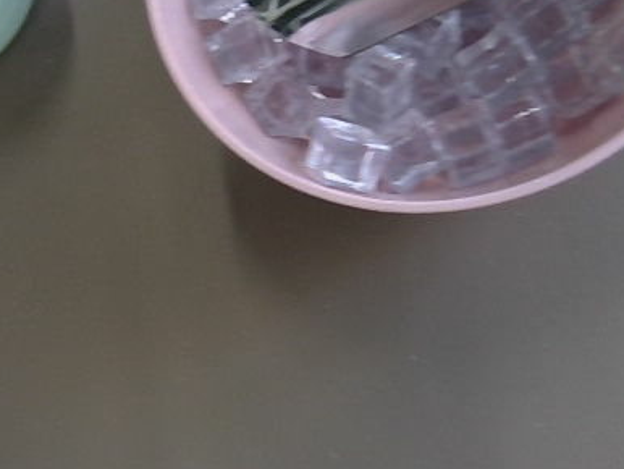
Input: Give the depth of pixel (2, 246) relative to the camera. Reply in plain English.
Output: The camera is separated from pixel (2, 246) by 36.5 cm.
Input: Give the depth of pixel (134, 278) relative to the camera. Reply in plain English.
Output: The camera is separated from pixel (134, 278) by 35.1 cm.
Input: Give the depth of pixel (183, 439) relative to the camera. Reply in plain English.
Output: The camera is separated from pixel (183, 439) by 33.9 cm.
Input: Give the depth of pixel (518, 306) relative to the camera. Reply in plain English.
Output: The camera is separated from pixel (518, 306) by 31.8 cm.
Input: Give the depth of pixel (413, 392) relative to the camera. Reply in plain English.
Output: The camera is separated from pixel (413, 392) by 32.3 cm.
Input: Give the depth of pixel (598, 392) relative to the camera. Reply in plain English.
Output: The camera is separated from pixel (598, 392) by 31.0 cm.
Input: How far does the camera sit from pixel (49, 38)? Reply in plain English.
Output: In camera coordinates, pixel (49, 38) has a depth of 37.2 cm.
